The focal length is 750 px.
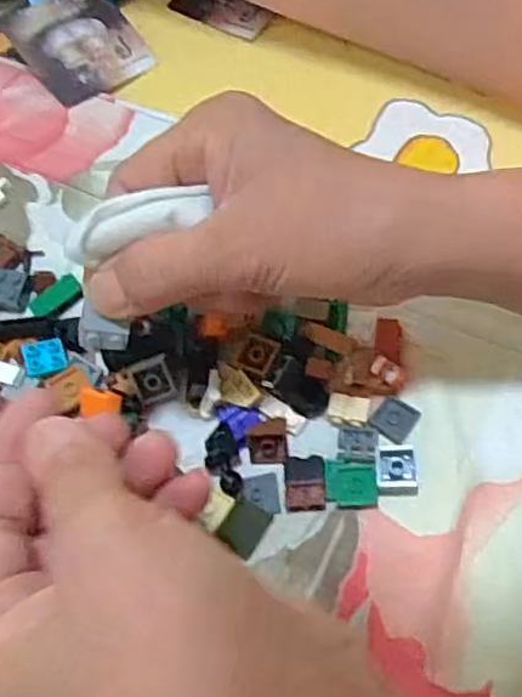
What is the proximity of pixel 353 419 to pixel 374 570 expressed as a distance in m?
0.06

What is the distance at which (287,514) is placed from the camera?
29.4 cm

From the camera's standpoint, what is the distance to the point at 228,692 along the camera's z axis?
0.15m

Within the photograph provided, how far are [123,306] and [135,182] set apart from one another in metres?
0.04

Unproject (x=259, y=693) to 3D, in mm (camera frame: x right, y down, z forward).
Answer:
(0, 71, 156)

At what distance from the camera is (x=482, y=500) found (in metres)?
0.29

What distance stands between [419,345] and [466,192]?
0.09 meters

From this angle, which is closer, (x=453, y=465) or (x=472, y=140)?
(x=453, y=465)

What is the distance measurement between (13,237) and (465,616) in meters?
0.26

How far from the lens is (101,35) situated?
41.2 cm

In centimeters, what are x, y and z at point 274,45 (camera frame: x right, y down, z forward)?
(0.8, -16.4, 40.6)

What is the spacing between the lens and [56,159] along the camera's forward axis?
0.38 meters

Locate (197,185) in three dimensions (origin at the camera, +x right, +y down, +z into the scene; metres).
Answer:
(-0.022, -0.056, 0.261)

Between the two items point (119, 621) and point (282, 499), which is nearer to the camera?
point (119, 621)

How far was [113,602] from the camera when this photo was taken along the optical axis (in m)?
0.17

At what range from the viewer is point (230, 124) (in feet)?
0.82

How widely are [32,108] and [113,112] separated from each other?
0.137 feet

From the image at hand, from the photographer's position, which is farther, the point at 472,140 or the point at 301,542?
the point at 472,140

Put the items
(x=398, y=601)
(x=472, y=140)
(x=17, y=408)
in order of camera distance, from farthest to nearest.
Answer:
1. (x=472, y=140)
2. (x=398, y=601)
3. (x=17, y=408)

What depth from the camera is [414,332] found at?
12.48 inches

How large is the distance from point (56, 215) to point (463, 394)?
208 mm

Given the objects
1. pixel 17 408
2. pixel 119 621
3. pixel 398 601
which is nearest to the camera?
pixel 119 621

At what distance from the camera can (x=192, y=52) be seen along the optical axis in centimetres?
41.3
